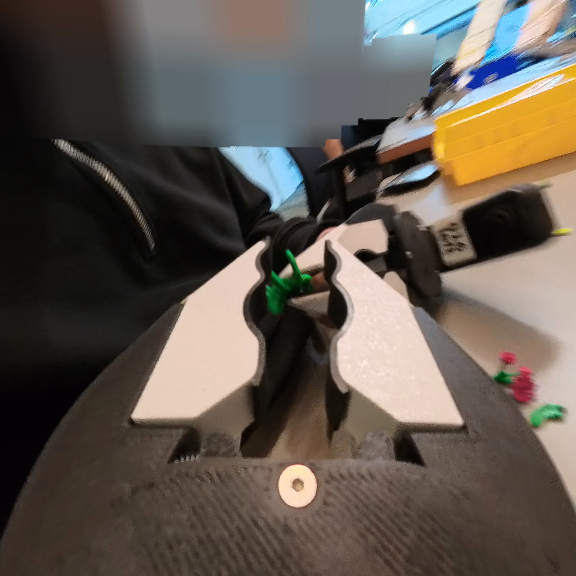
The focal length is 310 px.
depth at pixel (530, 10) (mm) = 1092
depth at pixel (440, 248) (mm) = 258
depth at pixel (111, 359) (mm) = 206
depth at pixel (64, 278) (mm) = 211
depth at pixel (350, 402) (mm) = 72
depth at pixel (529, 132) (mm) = 439
